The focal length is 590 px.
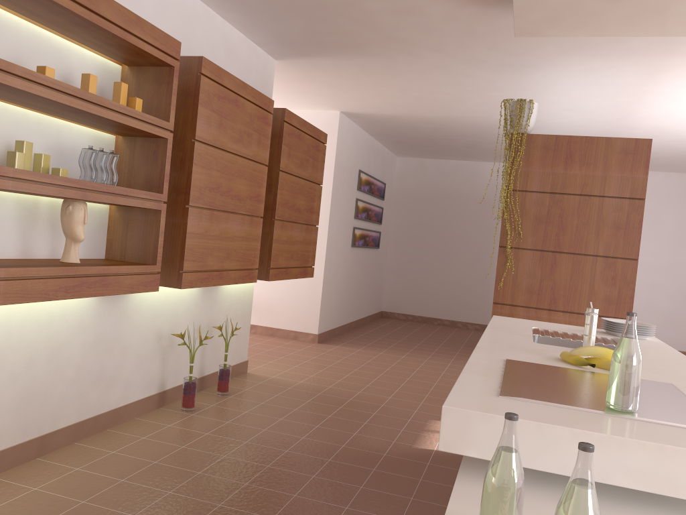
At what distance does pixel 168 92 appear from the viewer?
111 inches

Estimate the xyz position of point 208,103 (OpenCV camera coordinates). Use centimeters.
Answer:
(-71, -81, 313)

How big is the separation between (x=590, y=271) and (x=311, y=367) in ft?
8.03

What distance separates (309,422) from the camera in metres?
3.66

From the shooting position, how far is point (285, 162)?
13.7ft

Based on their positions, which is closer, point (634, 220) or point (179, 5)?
point (179, 5)

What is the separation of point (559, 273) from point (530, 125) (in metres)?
1.04

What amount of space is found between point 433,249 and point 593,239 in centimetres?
504

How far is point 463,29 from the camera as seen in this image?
3.65 metres

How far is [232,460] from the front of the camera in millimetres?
2934

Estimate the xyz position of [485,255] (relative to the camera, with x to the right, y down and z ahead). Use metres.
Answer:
(2.11, -0.03, 8.81)

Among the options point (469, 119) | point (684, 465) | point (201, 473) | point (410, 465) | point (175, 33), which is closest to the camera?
point (684, 465)

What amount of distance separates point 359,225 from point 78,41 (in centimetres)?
517

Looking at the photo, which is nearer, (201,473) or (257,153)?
(201,473)

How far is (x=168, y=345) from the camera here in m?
3.67

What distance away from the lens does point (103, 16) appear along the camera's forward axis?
7.66 feet

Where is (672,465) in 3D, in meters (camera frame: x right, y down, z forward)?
(0.65, 0.41, 1.17)

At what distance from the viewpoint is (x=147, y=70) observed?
2861 mm

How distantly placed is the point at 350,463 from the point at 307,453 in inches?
9.3

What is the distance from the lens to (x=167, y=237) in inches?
122

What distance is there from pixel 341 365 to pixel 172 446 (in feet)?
8.21

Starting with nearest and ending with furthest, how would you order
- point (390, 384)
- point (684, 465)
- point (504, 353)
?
point (684, 465) < point (504, 353) < point (390, 384)

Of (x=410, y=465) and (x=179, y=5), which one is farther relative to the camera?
(x=179, y=5)
